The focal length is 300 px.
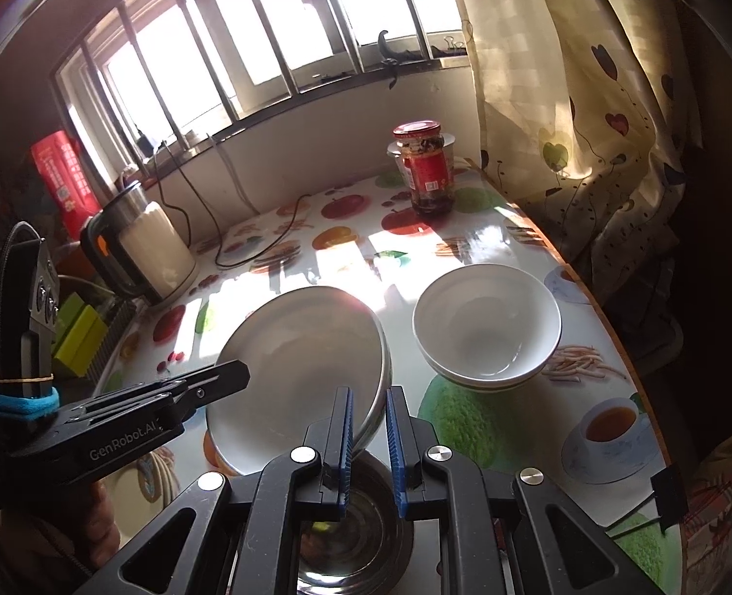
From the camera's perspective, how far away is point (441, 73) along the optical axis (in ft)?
1.551

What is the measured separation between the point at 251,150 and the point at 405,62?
1.228ft

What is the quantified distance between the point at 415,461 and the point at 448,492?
0.014 meters

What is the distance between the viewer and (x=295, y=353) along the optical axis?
7.04 inches

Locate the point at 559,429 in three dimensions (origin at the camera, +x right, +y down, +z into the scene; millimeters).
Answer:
(147, 97, 177)

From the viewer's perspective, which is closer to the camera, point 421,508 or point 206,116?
point 421,508

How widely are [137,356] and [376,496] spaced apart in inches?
18.61

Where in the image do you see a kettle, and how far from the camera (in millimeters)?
(146,249), 434 millimeters

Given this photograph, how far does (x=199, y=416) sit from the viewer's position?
0.286 m

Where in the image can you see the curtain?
(583, 108)

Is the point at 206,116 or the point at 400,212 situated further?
the point at 206,116

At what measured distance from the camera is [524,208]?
1.611ft

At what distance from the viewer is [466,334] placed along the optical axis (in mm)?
239

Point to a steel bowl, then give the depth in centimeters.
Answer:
(350, 547), 16.0 centimeters

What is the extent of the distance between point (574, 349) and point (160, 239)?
0.634 meters

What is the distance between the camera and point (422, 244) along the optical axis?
15.12 inches

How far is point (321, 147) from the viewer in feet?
1.879

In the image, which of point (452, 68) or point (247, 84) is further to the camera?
point (247, 84)

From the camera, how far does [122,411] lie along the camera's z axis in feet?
0.265

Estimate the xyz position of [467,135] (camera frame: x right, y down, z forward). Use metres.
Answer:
(0.216, -0.351, 0.554)
